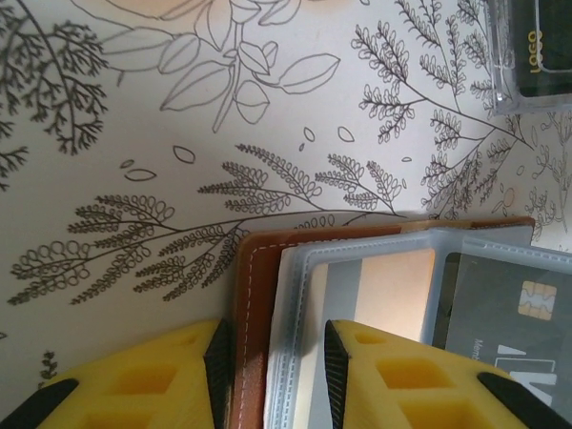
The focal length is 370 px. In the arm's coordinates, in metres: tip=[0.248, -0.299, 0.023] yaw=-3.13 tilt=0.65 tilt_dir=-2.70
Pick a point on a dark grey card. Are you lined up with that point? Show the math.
Dark grey card: pixel (510, 300)
Going straight down, the gripper lands at: (277, 336)
Gap right in the image ≈ 0.077 m
Gap up in the image ≈ -0.005 m (as if seen from straight overhead; perspective puts the point's pixel above the landing spot)
Image right, in the arm's axes = (cos(yaw), sin(yaw)) = (cos(-3.13), sin(-3.13)) = (-1.000, -0.012)
Image up, in the arm's axes = (-sin(yaw), cos(yaw)) = (0.012, -1.000)
Move = gap right * image right + gap up * image up = 0.077 * (-1.000, -0.012) + (-0.005) * (0.012, -1.000) = (-0.077, 0.004) m
Target = tip + move = (0.248, -0.299) + (-0.077, 0.004) = (0.171, -0.295) m
Length of the move = sqrt((-0.077)^2 + 0.004^2) = 0.077 m
Lined up (within 0.02 m)? 0.077 >= 0.02, so no
